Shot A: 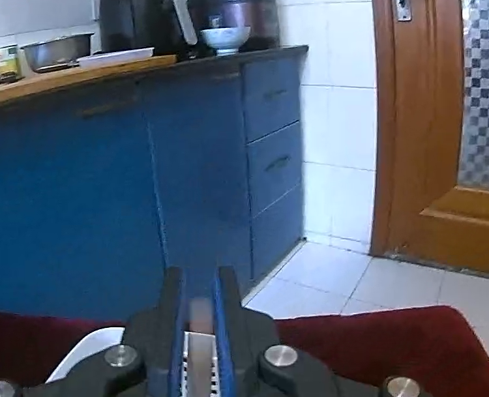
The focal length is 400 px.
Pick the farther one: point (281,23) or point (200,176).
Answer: Point (281,23) is deeper.
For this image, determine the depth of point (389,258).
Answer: Point (389,258) sits about 1503 millimetres away.
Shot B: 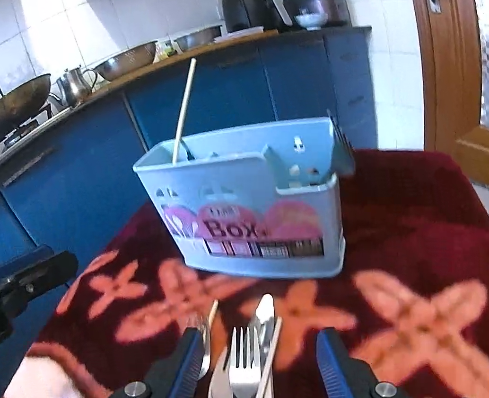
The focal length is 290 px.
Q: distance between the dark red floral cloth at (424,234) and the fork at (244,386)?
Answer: 253 millimetres
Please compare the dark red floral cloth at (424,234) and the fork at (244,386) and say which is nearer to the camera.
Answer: Going with the fork.
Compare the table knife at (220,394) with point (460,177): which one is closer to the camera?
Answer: The table knife at (220,394), I think.
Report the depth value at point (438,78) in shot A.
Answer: I'd say 1173 millimetres.
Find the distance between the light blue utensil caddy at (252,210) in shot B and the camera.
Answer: Approximately 253 millimetres.
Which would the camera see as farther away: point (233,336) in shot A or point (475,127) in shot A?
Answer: Point (475,127) in shot A is further.
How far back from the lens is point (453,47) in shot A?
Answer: Approximately 1105 millimetres.
